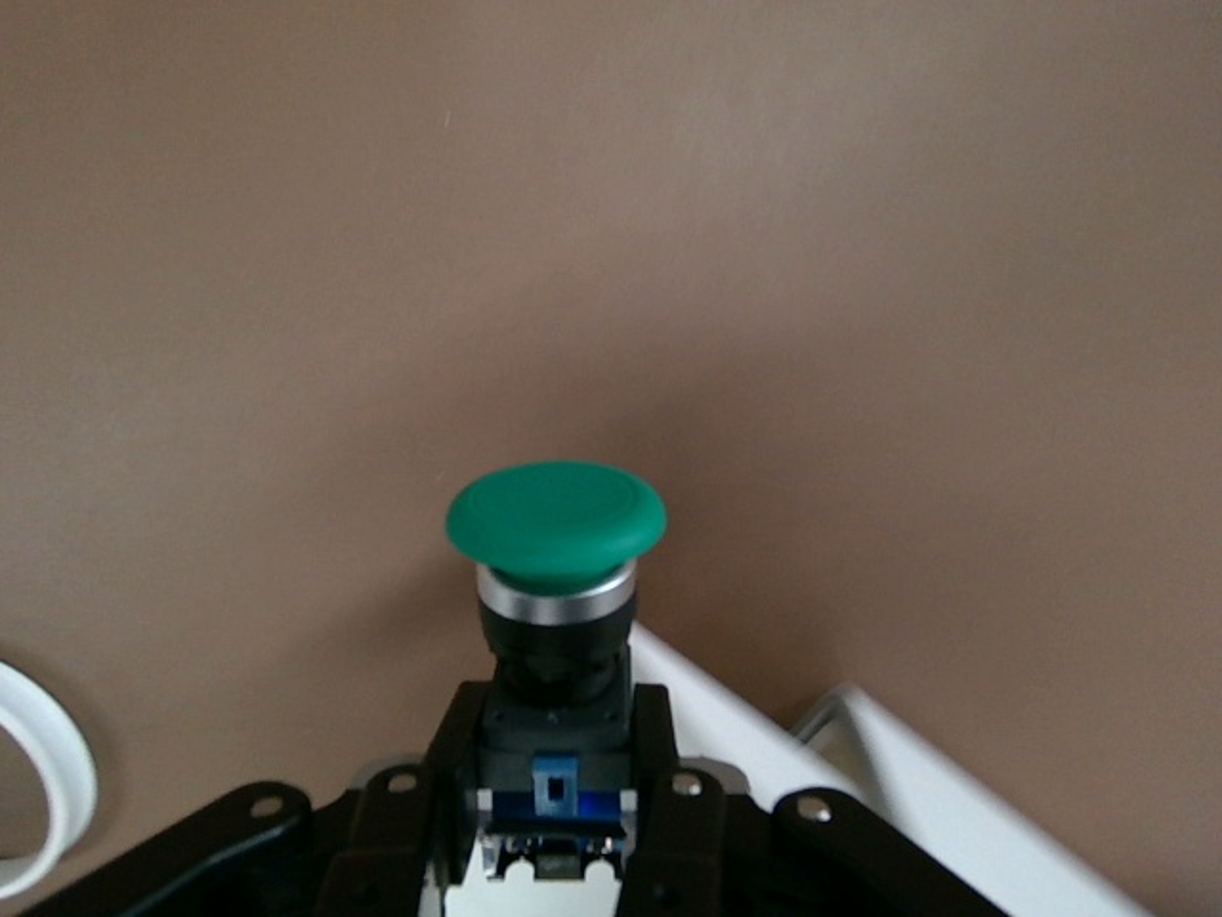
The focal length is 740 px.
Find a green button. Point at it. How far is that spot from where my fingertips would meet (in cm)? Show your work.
Where the fingertips would meet: at (567, 730), depth ≈ 16.4 cm
Green button: at (554, 526), depth ≈ 13.6 cm
Ahead = object depth - fingertip depth = 13.6 - 16.4 = -2.8 cm
Right of the fingertips ≈ 0.0 cm
Down from the fingertips ≈ -4.8 cm
Distance = √(ahead² + right² + down²) = √((-2.8)² + 0.0² + (-4.8)²) = 5.6 cm
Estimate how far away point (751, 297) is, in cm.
33.7
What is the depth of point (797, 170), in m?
0.322
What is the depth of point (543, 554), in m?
0.131
